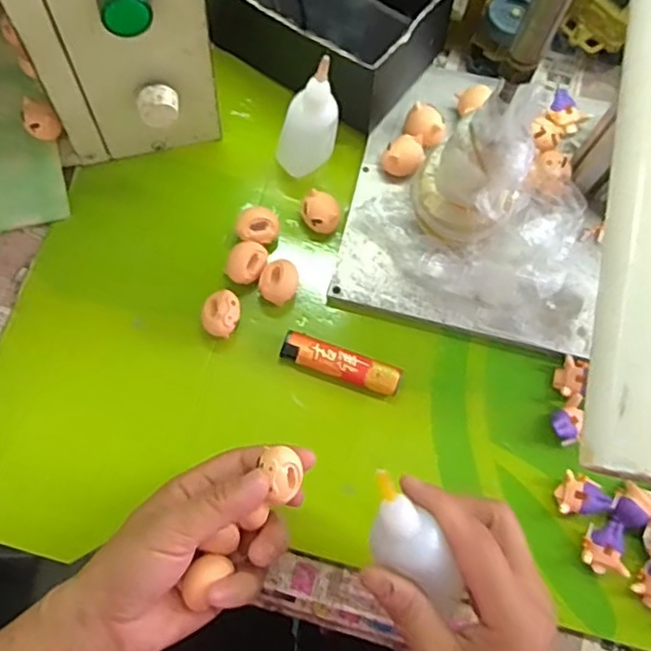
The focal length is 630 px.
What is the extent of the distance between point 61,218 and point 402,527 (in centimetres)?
31.9

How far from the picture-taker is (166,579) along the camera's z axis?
0.312 meters

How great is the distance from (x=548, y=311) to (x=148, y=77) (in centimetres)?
30.4

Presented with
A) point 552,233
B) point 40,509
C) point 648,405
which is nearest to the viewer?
point 648,405

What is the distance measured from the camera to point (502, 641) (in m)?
0.288

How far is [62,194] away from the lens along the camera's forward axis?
44.2 cm

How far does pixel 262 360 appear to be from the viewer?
16.62 inches

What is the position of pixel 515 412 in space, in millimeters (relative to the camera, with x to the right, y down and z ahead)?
(124, 58, 424)

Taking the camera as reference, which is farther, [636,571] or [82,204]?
[82,204]

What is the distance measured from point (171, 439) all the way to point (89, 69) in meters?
0.236

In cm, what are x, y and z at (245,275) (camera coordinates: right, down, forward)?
(-5.4, -3.3, 42.0)

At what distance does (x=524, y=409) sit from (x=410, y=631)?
0.178 meters

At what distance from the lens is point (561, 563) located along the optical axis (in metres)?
0.397

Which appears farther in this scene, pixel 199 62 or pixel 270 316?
pixel 270 316

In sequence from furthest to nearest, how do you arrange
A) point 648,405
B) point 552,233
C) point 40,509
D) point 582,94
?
point 582,94
point 552,233
point 40,509
point 648,405

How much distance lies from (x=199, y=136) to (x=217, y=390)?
0.617 ft

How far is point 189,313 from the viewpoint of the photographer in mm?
428

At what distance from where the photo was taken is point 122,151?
453 mm

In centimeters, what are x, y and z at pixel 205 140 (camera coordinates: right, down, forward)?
(-9.0, -13.8, 46.9)

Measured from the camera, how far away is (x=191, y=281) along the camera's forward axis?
438mm

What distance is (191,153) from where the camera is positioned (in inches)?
18.42

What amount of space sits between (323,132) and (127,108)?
0.131 metres

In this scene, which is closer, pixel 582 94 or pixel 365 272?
pixel 365 272
